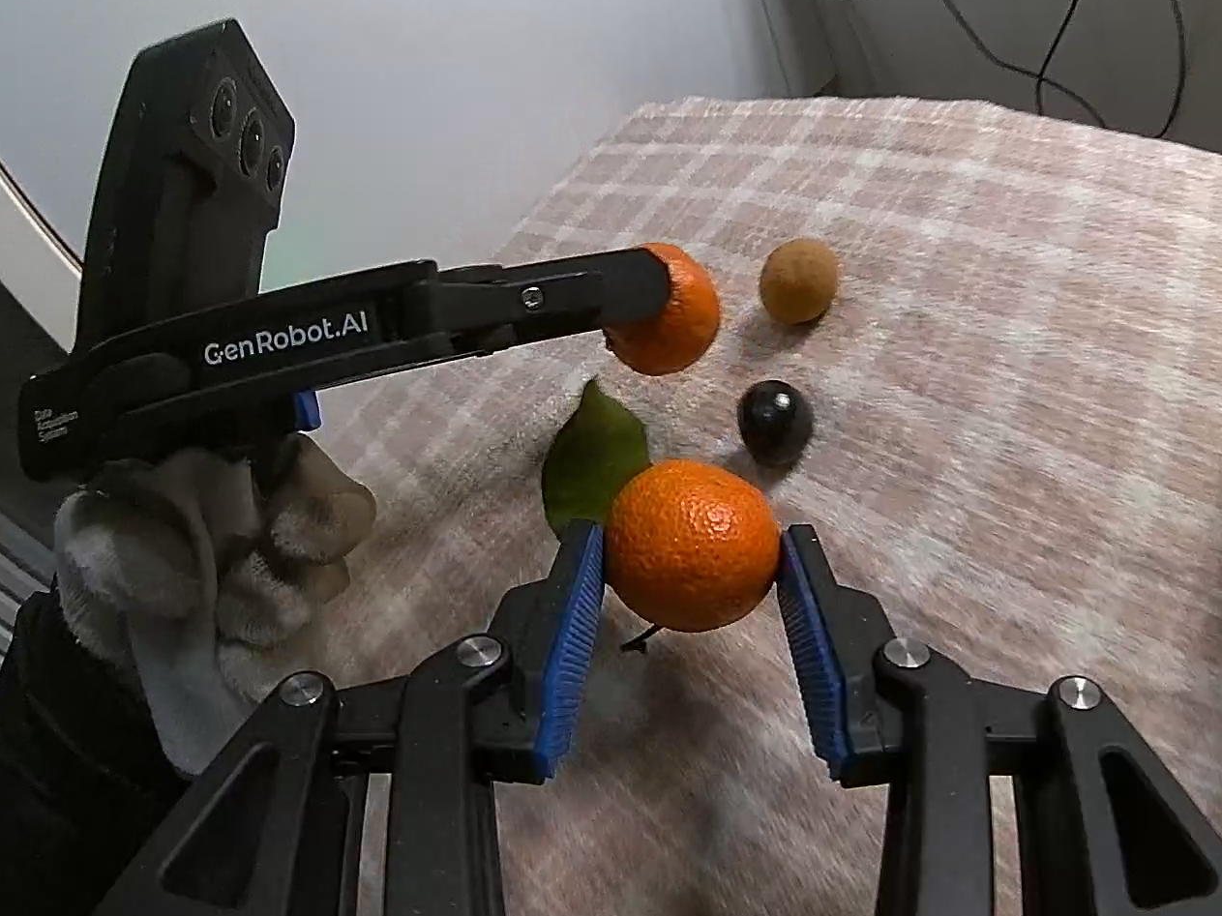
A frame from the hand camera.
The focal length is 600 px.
The width across the dark glossy fruit at pixel [774, 412] works out to 2.1 cm.
